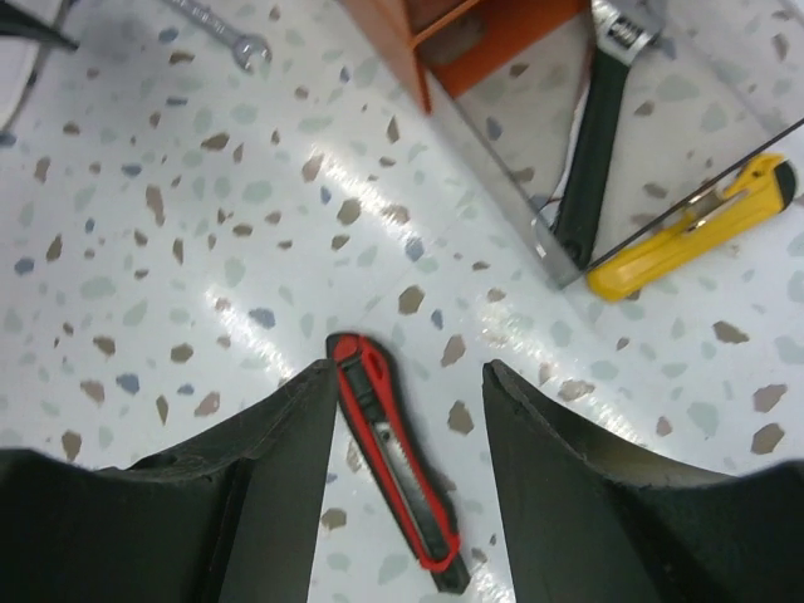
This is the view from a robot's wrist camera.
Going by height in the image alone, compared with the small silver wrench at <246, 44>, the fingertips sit lower.
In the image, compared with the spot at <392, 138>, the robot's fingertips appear lower.
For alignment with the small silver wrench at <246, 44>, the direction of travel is left.
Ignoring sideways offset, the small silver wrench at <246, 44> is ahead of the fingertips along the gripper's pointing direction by 282 mm.
